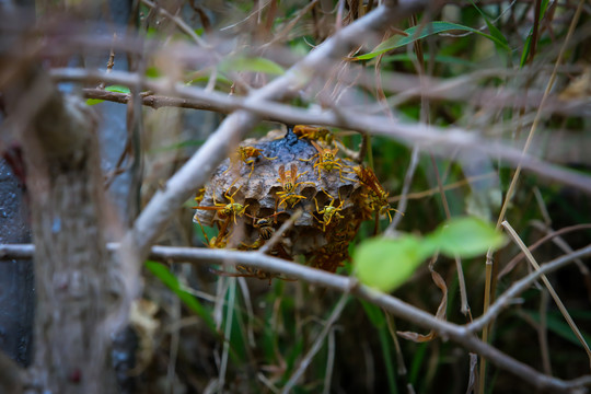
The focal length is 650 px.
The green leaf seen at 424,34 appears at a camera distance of 14.0 inches.
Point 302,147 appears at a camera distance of 14.4 inches.
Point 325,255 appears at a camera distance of 14.3 inches.
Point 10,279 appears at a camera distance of 14.6 inches.
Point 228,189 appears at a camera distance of 13.5 inches.
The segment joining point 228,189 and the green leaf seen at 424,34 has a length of 5.3 inches.
